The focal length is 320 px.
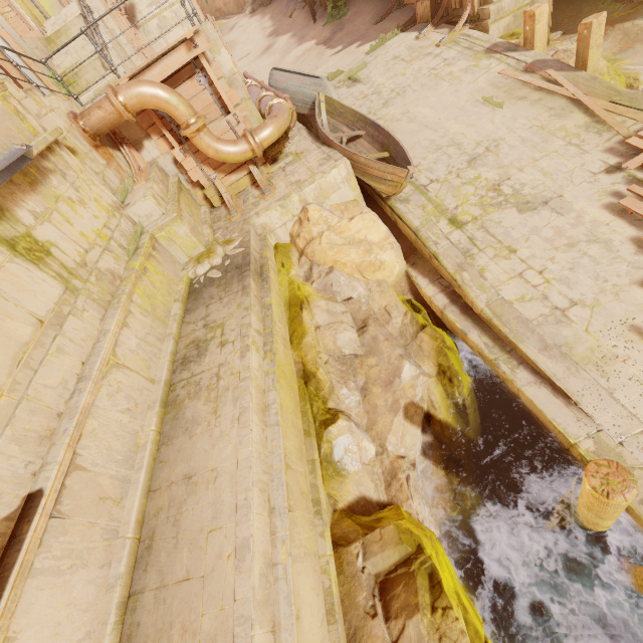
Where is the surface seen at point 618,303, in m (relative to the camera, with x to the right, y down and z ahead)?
(5.01, -0.30, 5.43)

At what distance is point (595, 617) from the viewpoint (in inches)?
176

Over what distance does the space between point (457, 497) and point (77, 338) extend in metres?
6.39

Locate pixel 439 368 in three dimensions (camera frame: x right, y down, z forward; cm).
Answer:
(237, 94, 646)

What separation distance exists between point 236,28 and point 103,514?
30.1m

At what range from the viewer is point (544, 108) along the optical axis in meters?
8.11

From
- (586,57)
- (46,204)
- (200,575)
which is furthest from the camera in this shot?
(586,57)

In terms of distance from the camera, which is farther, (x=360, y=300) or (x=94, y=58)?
(x=94, y=58)

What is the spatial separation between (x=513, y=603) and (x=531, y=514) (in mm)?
1295

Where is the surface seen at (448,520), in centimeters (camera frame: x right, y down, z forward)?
(210, 329, 531)

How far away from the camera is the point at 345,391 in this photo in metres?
5.89

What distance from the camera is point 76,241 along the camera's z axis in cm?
534

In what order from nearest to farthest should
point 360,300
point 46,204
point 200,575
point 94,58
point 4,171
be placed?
point 200,575 < point 4,171 < point 46,204 < point 360,300 < point 94,58

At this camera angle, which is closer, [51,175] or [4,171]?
[4,171]

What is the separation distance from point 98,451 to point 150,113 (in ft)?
24.9

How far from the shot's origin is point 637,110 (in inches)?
280

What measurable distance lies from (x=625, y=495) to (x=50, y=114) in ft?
34.2

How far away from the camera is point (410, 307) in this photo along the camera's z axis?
7523mm

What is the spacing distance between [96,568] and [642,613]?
6927mm

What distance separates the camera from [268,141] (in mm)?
8180

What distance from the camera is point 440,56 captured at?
1067 centimetres

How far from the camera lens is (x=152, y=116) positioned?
7.66 meters

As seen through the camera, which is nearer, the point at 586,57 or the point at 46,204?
the point at 46,204
